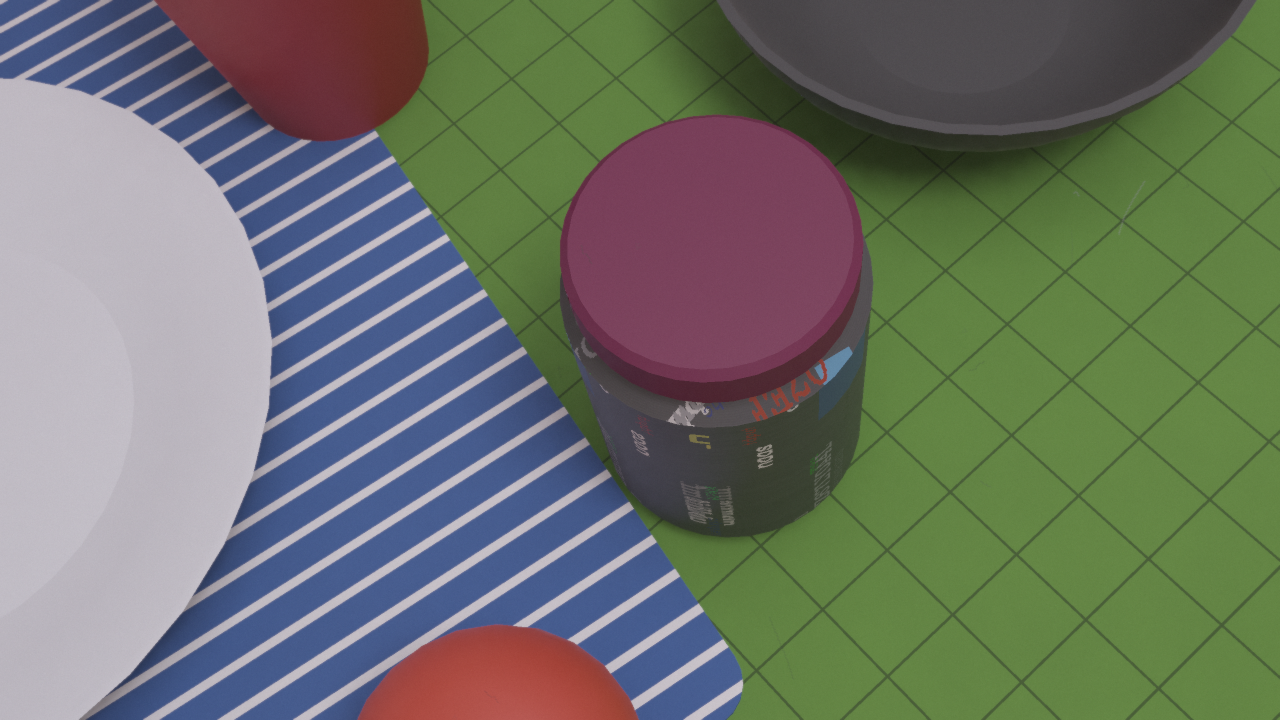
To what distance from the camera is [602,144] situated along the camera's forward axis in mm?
442

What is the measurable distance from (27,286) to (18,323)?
0.012 metres

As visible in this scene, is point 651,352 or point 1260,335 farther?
point 1260,335

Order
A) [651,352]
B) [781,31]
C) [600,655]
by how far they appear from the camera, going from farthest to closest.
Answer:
[781,31] > [600,655] > [651,352]

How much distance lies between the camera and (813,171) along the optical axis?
1.015ft

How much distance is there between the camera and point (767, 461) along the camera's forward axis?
33.2 centimetres

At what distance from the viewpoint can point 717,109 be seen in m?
0.443

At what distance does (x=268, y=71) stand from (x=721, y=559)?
186mm

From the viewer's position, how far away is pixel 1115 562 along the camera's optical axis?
37.4cm

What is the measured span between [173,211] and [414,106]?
81mm

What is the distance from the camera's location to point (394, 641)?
38.4 centimetres

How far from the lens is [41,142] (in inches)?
17.39

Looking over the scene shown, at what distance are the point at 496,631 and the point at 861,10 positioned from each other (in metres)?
0.230

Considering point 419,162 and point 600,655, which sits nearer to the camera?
point 600,655

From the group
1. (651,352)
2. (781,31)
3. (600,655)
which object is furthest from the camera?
(781,31)

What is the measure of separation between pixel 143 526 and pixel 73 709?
0.177 ft

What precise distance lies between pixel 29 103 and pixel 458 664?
241 millimetres

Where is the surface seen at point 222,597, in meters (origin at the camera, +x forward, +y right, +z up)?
(0.394, -0.114, -0.065)

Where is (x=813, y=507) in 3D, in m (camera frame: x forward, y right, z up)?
(0.380, 0.046, -0.039)

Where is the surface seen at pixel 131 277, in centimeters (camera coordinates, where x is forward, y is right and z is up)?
(42.9, -15.1, 2.4)

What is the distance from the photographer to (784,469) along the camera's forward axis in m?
0.342

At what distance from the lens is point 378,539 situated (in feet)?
1.299
